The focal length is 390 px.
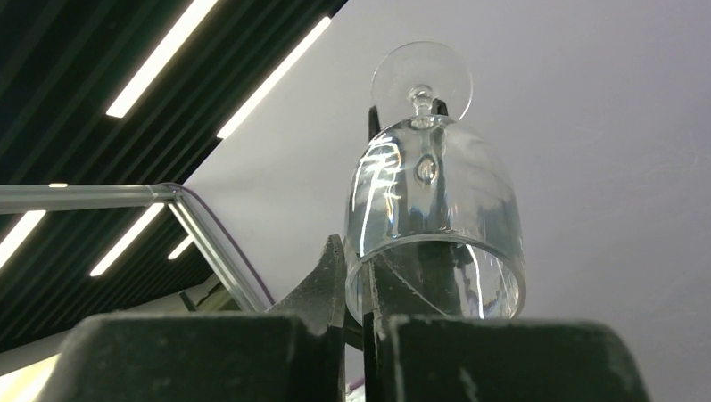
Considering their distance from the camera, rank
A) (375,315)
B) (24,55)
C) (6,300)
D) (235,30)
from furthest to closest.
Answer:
(6,300) > (235,30) > (24,55) > (375,315)

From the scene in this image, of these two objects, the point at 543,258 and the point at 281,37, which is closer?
the point at 543,258

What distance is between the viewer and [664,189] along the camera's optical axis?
573mm

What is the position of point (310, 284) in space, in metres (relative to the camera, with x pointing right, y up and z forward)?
(-0.011, -0.021, 0.096)

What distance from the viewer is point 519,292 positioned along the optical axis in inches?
5.12

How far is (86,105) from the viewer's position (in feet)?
6.50

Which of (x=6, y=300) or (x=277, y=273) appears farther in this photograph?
(x=6, y=300)

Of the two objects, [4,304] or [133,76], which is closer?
[133,76]

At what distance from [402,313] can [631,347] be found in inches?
27.77

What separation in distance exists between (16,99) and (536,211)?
7.127ft

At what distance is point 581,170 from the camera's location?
60.8 cm

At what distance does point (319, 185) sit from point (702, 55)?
636 millimetres

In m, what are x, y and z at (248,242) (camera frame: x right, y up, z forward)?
(-0.227, -0.089, 0.821)

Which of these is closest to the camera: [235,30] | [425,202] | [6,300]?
[425,202]

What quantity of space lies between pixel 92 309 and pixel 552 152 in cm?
485.8

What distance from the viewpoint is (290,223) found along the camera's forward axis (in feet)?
2.58

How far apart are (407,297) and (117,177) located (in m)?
2.99

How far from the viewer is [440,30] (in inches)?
26.20

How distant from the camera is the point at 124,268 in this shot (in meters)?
3.85

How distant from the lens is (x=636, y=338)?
0.60m

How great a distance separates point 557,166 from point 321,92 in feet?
1.44

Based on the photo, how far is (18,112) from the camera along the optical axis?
1.78m

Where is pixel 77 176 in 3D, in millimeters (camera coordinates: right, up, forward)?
(-1695, 147, 2352)
